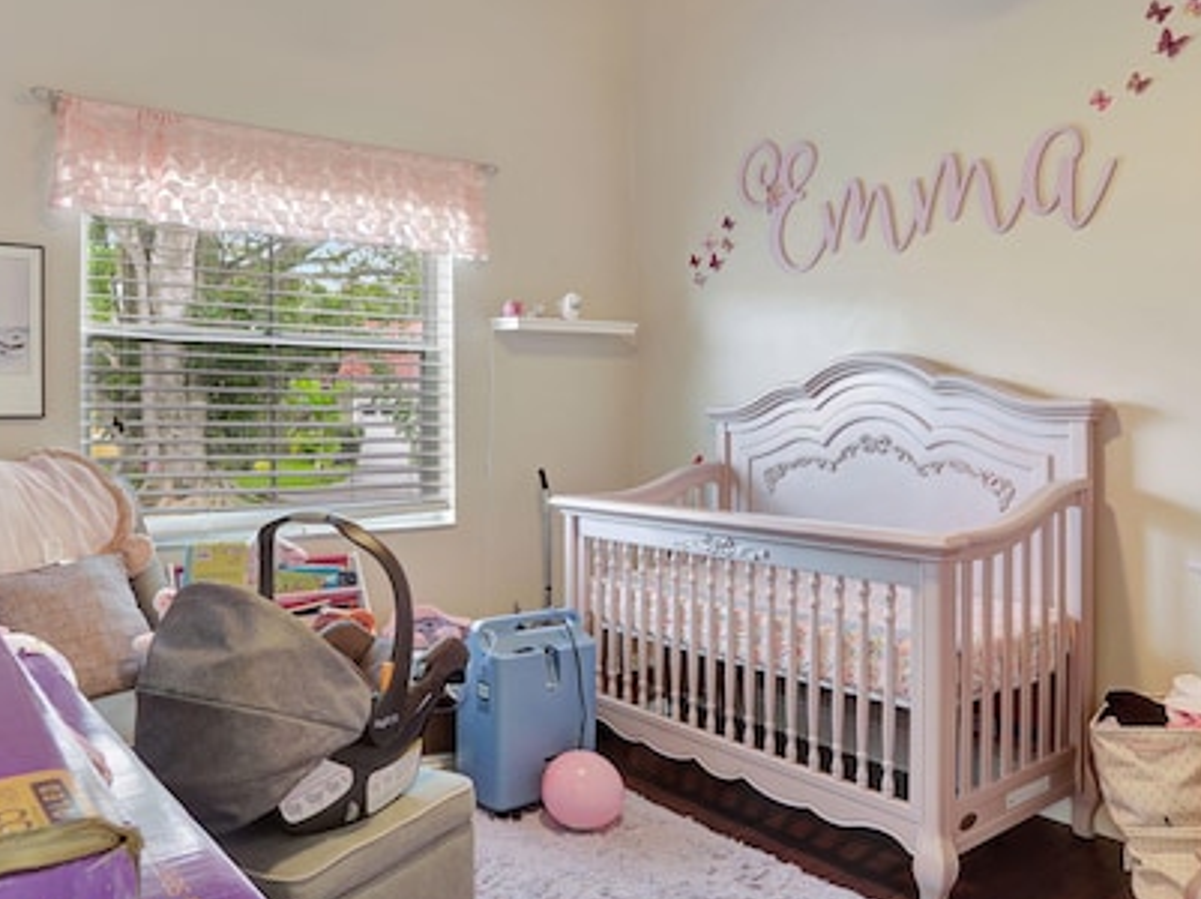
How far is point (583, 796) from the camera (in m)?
2.340
